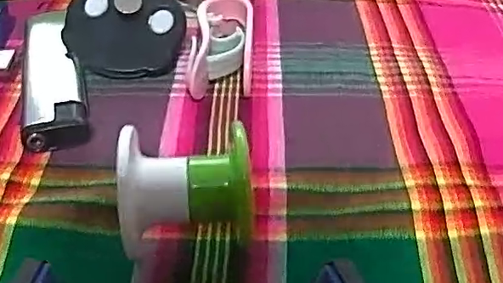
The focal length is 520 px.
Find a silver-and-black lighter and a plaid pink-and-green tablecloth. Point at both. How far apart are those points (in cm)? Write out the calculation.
Silver-and-black lighter: at (50, 93), depth ≈ 17.3 cm
Plaid pink-and-green tablecloth: at (486, 77), depth ≈ 18.0 cm
Offset across the image ≈ 16.4 cm
Depth offset = 18.0 - 17.3 = 0.7 cm
Straight-line distance = √(offset across the image² + depth offset²) = √(16.4² + 0.7²) = 16.4 cm
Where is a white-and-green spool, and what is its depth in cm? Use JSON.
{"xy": [183, 186], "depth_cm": 12.1}
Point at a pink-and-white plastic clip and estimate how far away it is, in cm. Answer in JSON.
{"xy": [221, 40], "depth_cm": 18.5}
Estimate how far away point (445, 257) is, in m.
0.126
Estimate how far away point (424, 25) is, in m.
0.207
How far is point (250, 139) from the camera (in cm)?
16.4
